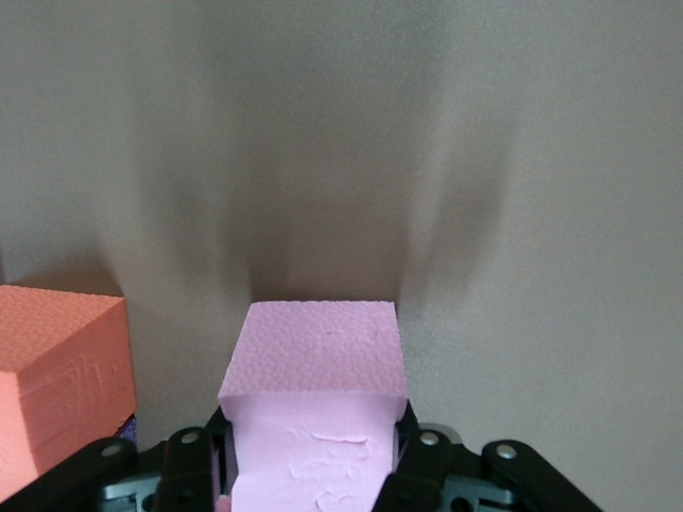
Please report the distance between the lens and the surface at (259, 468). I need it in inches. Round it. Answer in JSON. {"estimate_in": 5}
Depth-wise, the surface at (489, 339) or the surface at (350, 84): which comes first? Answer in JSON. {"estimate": "surface at (350, 84)"}
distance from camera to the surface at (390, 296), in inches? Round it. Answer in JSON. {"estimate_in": 7}
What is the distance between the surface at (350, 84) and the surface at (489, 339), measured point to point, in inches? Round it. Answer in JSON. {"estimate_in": 5}
